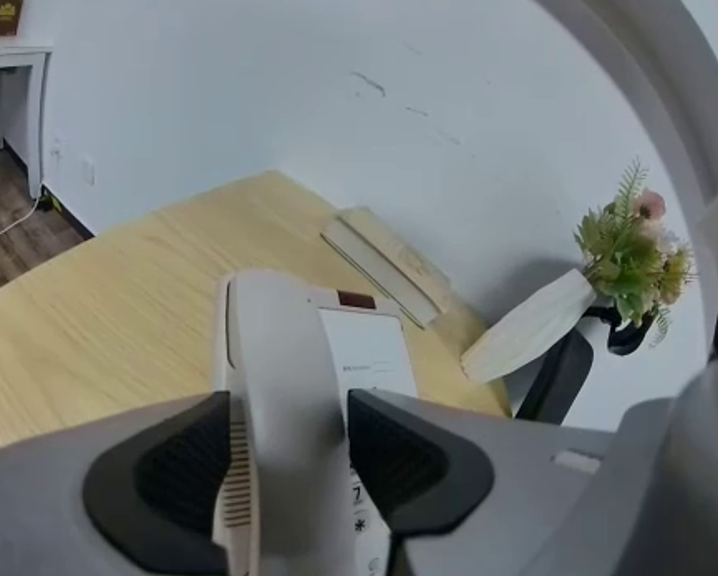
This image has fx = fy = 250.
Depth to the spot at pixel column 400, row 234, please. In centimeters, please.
55.4 cm

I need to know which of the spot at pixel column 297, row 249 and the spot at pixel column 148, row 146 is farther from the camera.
the spot at pixel column 148, row 146

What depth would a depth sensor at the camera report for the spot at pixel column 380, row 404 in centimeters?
8.5 cm

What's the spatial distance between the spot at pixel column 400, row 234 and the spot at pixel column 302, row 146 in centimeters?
28.5 cm

